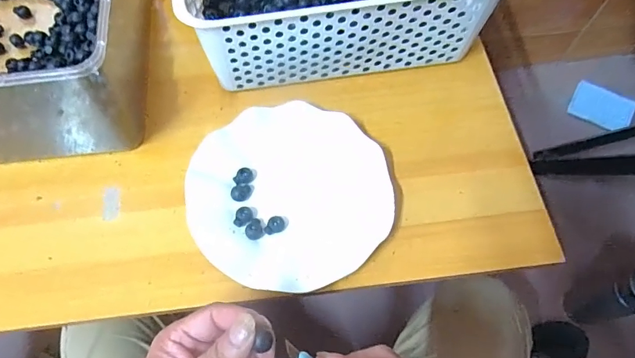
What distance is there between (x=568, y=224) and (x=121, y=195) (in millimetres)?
986

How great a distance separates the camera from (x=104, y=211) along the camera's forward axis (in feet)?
1.323

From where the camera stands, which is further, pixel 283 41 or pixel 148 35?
pixel 148 35

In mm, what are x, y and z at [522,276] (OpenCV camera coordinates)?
(403, 195, 878)

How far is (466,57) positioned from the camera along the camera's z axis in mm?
494

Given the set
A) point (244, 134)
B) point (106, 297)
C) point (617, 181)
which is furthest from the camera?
point (617, 181)

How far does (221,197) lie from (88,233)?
13.1cm

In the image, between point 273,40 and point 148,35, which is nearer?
point 273,40

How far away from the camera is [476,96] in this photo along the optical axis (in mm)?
464

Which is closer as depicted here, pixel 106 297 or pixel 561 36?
pixel 106 297

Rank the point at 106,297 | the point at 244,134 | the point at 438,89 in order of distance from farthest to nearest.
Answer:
the point at 438,89, the point at 244,134, the point at 106,297

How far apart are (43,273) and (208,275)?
15.1 cm

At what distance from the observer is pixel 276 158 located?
423 millimetres

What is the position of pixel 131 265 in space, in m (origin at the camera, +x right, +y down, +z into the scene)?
(-0.170, 0.079, 0.383)

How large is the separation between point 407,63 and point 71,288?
0.397 meters

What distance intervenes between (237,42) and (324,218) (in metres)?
0.177

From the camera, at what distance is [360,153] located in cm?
41.8

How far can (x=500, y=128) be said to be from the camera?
447mm

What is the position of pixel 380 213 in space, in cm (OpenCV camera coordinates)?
(5.5, 3.2, 39.0)

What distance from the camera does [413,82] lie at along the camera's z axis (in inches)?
18.73

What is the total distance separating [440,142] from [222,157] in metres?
0.214

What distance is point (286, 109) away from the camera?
432 millimetres

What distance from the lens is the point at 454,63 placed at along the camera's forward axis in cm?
48.4
